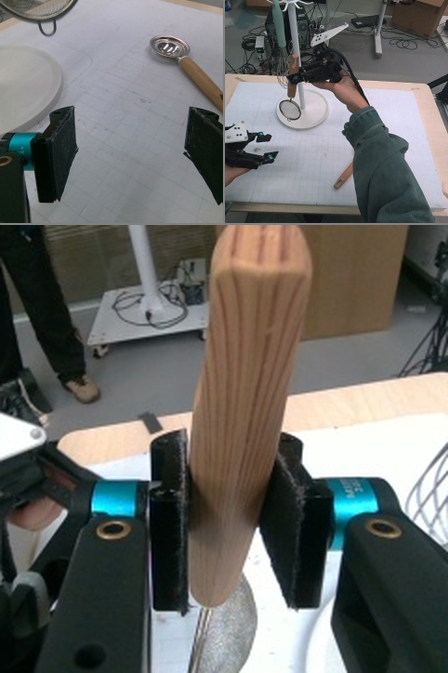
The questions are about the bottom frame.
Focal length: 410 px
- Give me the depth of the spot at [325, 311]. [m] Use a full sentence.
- The camera depth at the spot at [325, 311] is 1.82 meters.
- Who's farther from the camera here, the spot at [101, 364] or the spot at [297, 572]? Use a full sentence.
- For the spot at [101, 364] versus the spot at [297, 572], the deeper object is the spot at [101, 364].
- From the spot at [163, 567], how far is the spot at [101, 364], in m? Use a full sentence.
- Taking depth into account, the spot at [163, 567] and the spot at [101, 364] are 1.99 meters apart.
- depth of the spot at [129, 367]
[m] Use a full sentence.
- The spot at [129, 367] lies at roughly 1.88 meters from the camera.
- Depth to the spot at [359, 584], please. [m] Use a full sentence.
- The spot at [359, 584] appears at a camera distance of 0.07 meters.
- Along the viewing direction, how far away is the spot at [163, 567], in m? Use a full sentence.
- The distance from the camera to the spot at [163, 567] is 0.08 meters.
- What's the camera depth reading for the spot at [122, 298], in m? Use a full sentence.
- The range from the camera to the spot at [122, 298] is 2.27 meters.
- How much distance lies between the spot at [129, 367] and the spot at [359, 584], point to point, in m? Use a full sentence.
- The spot at [129, 367] and the spot at [359, 584] are 1.92 meters apart.
